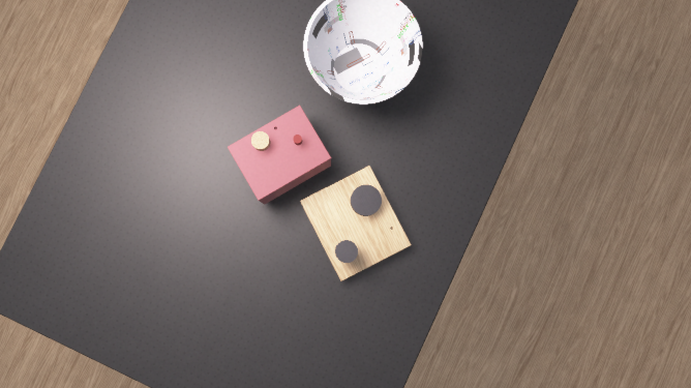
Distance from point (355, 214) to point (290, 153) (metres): 0.117 m
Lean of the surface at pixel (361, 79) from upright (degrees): 90 degrees
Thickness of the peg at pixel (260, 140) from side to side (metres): 0.022 m
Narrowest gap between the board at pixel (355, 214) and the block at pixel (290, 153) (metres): 0.021 m
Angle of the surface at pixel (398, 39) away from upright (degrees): 28 degrees
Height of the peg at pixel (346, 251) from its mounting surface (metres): 0.029 m
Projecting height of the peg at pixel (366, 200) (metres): 0.011 m
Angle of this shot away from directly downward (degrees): 7 degrees
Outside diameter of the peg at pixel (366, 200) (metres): 0.040 m
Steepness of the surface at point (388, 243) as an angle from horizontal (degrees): 0 degrees
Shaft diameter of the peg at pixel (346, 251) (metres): 0.028 m
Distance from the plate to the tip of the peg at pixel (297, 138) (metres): 0.011 m
